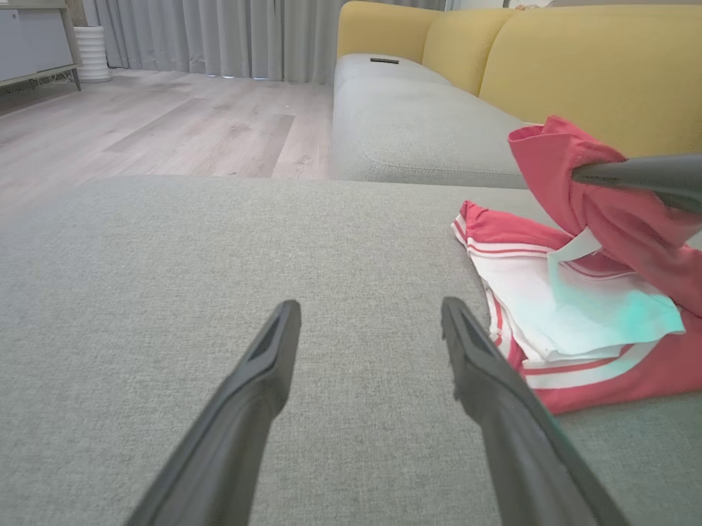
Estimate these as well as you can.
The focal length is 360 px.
Input: How far from the surface at (112, 274) is the surface at (27, 52)? I need it in cm. Write numbers in words.
Output: two hundred sixty-six centimetres
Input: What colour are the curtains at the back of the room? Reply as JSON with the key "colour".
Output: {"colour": "grey"}
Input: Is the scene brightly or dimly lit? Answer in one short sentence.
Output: The scene is brightly lit.
Input: camera to the yellow backrest located at (632, 66) distance pls
I need it in cm. Write numbers in words.
Output: seventy-four centimetres
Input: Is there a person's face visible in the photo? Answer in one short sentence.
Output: No, there is no face visible in the photo.
Input: How far is the surface at (510, 90) away from the yellow backrest located at (632, 66)? I need it in cm. Write numbers in words.
Output: fifty-nine centimetres
